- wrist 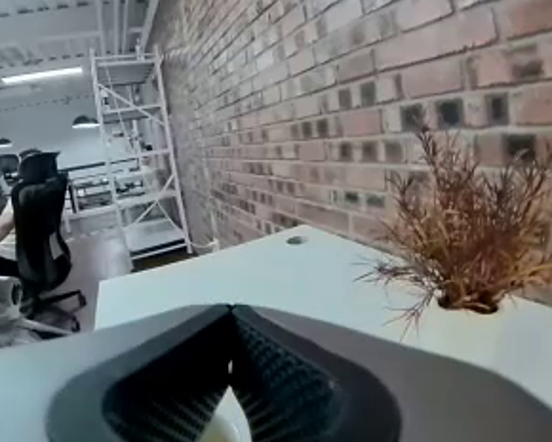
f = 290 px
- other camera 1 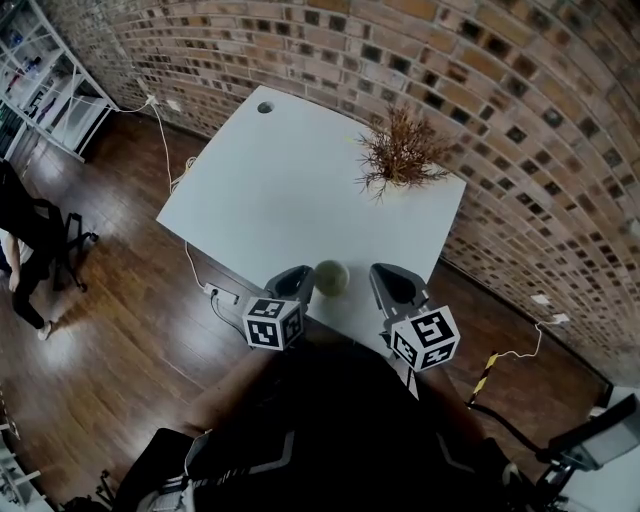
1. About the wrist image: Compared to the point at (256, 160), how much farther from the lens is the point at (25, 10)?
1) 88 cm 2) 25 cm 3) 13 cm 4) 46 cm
1)
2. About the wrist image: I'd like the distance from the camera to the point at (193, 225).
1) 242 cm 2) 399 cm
1)
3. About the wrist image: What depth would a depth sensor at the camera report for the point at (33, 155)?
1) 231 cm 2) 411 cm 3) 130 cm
3)
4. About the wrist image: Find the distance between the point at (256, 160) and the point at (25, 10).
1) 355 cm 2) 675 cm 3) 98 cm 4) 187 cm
1)
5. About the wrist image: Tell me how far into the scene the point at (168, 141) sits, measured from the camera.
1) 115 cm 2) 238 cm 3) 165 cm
2)
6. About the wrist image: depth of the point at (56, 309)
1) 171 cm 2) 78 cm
1)
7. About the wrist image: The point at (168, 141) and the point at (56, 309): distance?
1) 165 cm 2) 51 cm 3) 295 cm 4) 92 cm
1)
